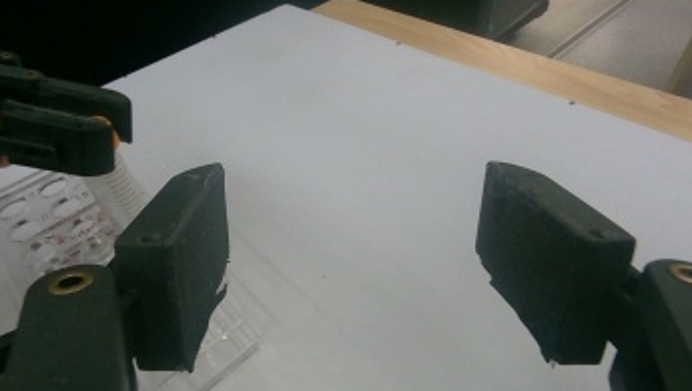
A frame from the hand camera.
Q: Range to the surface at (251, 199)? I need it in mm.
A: Depth: 339 mm.
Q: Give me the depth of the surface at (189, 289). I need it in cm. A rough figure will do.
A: About 7 cm.
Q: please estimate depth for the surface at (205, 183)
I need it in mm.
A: The depth is 86 mm.
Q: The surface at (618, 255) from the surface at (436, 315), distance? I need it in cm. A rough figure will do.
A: It comes to 20 cm.
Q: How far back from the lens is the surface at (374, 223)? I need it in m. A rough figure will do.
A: Depth: 0.32 m.
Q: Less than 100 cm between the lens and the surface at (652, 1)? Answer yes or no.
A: no
